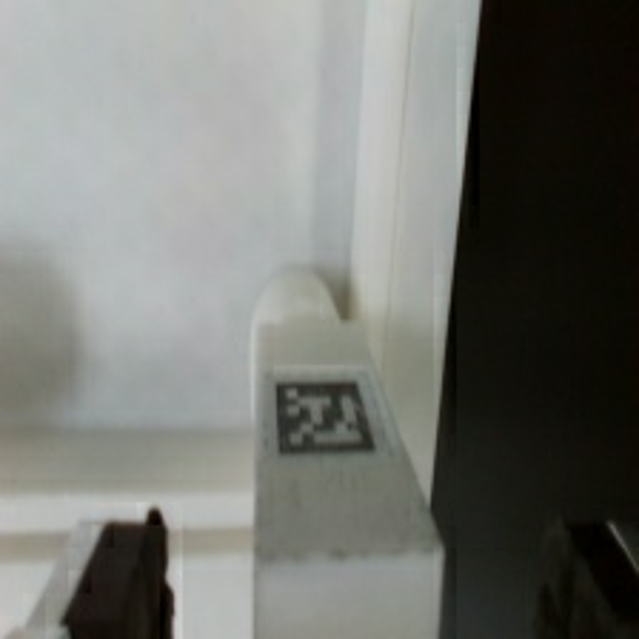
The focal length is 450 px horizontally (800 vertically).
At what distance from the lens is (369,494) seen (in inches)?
3.34

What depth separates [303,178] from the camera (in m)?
0.159

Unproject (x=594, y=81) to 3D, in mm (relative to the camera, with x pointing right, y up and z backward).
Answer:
(105, 51, -175)

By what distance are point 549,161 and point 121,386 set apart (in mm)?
167

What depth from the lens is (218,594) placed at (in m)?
0.149

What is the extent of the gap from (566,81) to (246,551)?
0.153m

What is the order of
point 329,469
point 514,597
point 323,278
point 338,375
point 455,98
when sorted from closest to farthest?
point 329,469 < point 338,375 < point 455,98 < point 323,278 < point 514,597

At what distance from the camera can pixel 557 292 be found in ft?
0.618

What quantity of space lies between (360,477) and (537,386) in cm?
13.6

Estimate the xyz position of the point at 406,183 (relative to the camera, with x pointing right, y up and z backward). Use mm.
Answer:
(26, 23, -140)

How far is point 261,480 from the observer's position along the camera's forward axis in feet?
0.280

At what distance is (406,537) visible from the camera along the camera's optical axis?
0.258 ft

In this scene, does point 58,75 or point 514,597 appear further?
point 514,597

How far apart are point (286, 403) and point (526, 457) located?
140 mm

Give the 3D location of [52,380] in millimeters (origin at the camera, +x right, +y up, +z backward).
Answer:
(-92, -13, -154)

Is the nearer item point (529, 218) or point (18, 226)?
point (18, 226)

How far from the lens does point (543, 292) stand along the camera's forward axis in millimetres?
187

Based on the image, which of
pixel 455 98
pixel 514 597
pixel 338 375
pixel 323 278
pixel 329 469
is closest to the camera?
pixel 329 469

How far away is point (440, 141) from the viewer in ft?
0.457

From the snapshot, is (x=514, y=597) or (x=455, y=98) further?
(x=514, y=597)

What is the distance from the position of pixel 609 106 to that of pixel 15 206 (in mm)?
214

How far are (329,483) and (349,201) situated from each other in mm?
88

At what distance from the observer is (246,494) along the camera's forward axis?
0.147 meters
